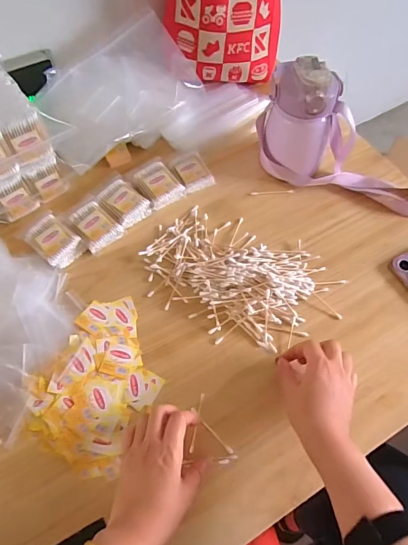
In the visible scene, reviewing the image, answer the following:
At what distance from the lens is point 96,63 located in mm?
650

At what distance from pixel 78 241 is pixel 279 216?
322 mm

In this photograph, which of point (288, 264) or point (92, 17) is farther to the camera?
point (92, 17)

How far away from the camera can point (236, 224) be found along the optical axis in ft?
2.017

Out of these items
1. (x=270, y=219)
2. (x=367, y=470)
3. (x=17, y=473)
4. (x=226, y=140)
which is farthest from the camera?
(x=226, y=140)

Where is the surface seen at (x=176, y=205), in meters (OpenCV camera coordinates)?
(-0.045, -0.109, 0.630)

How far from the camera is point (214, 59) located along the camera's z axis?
2.292ft

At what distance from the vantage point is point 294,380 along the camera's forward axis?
1.444 feet

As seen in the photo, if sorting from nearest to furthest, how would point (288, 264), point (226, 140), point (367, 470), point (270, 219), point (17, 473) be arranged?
point (367, 470), point (17, 473), point (288, 264), point (270, 219), point (226, 140)

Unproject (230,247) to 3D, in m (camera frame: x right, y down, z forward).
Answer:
(0.040, -0.038, 0.587)

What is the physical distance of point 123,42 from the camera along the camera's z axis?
0.668m

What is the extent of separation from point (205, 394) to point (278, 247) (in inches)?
9.74

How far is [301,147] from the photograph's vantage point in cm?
59.6

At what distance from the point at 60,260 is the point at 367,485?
1.547ft

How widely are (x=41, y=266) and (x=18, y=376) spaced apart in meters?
0.159

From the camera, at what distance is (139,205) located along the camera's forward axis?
1.963 feet

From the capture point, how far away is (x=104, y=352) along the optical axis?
20.41 inches

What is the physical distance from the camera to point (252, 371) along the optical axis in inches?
19.98

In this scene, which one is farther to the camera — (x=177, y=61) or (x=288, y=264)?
(x=177, y=61)

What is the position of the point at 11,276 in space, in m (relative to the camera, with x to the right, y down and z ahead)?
(-0.275, 0.005, 0.547)

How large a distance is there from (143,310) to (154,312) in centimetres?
1.6

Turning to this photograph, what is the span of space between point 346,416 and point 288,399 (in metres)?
0.064

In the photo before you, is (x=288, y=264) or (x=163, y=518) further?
(x=288, y=264)
